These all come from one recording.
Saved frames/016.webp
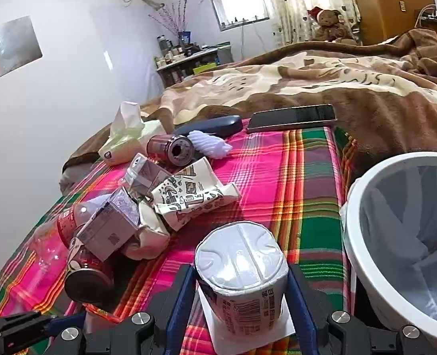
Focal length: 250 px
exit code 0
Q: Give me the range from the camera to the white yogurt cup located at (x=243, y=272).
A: 105 mm.
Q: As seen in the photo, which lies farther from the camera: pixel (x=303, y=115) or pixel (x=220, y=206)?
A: Pixel (x=303, y=115).
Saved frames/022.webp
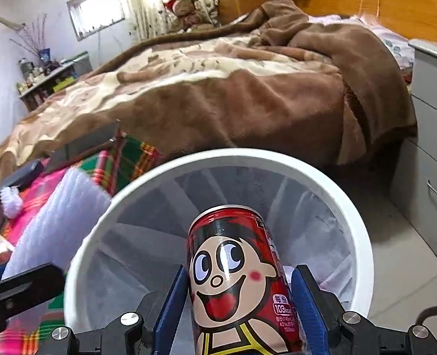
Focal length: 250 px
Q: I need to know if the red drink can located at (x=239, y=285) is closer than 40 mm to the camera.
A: No.
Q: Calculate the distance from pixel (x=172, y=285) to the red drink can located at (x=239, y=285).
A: 28 mm.
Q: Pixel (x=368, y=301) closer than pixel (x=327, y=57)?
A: Yes.
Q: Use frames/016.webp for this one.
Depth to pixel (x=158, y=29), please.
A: 2417 mm.
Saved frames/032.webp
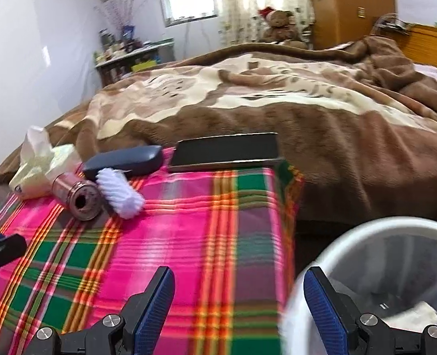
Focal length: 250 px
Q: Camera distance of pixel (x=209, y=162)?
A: 326 mm.
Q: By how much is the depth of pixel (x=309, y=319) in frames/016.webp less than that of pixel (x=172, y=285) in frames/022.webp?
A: 27 mm.
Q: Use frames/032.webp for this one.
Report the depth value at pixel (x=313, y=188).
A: 474 mm.
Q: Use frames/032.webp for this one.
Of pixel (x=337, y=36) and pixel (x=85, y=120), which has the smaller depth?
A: Pixel (x=85, y=120).
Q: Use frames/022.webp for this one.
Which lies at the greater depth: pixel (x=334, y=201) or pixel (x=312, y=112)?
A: Pixel (x=312, y=112).
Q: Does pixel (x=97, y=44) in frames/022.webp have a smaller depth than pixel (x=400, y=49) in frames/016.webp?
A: No.
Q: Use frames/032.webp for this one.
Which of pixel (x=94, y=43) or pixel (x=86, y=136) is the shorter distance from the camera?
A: Pixel (x=86, y=136).
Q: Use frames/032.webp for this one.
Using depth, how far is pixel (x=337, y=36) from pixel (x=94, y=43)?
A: 2197 mm.
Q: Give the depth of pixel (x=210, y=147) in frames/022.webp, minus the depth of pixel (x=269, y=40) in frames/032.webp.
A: -1578 mm.
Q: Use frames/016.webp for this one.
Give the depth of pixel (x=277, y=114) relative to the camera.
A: 432 mm.
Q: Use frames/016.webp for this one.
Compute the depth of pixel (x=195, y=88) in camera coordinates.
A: 1260 mm.
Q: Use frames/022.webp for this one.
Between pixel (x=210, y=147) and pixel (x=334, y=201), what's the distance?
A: 390 mm.
